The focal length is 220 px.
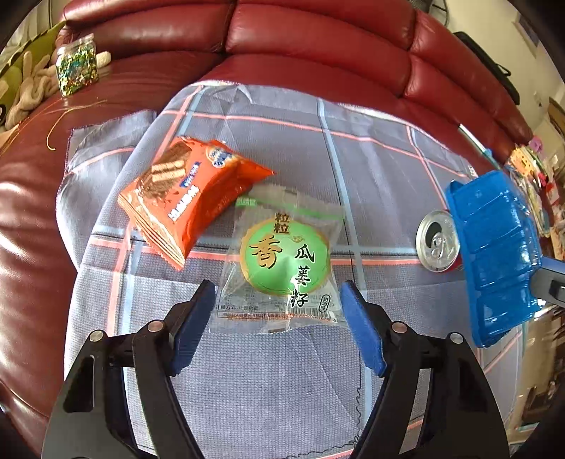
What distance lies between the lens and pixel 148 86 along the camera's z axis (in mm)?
304

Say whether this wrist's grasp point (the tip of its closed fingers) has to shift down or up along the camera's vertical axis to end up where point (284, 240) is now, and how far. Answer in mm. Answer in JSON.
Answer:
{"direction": "up", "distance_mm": 29}

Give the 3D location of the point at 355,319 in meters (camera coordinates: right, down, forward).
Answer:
(0.036, 0.040, 0.087)

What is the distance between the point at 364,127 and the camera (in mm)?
259

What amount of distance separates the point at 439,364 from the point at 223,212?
15.9 centimetres

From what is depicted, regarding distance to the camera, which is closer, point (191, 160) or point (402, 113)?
point (191, 160)

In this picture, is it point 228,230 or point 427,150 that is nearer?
point 228,230

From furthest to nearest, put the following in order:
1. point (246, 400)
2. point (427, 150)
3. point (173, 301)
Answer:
point (427, 150) → point (173, 301) → point (246, 400)

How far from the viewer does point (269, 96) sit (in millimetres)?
249

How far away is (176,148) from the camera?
14.2 centimetres

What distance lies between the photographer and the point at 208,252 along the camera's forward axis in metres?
0.141

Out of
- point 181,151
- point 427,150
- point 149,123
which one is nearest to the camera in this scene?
point 181,151

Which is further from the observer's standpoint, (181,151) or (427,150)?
(427,150)

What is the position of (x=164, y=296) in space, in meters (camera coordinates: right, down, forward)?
(-0.071, 0.042, 0.121)

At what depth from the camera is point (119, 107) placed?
248 millimetres

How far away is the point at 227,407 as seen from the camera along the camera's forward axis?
9.5 cm

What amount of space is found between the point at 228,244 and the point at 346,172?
13.7 cm

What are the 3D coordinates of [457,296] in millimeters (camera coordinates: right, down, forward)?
(189, 69, 160)

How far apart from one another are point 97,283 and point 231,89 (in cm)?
26.7

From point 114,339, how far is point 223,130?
20.7 cm

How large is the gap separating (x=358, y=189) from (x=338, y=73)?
59.7cm

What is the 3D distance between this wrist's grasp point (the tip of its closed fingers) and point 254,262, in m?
0.027

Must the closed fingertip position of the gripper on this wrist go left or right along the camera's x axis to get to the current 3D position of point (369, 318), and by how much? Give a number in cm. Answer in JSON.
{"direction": "right", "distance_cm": 3.8}

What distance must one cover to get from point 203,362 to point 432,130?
0.843 metres

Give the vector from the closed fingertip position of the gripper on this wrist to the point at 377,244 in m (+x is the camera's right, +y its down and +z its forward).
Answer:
(0.085, -0.022, 0.039)

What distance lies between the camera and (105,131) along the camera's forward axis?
214mm

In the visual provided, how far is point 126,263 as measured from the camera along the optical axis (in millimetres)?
124
